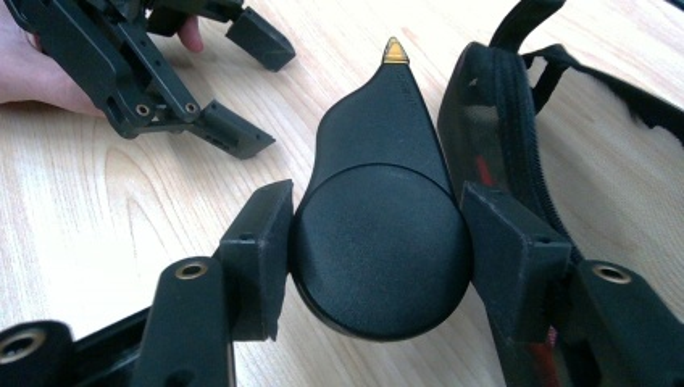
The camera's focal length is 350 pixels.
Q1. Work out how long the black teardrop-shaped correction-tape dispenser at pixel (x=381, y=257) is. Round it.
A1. around 6 cm

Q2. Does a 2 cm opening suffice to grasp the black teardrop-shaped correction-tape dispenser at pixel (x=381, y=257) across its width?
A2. no

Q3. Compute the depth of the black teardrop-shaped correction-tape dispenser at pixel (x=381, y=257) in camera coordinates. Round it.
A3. around 8 cm

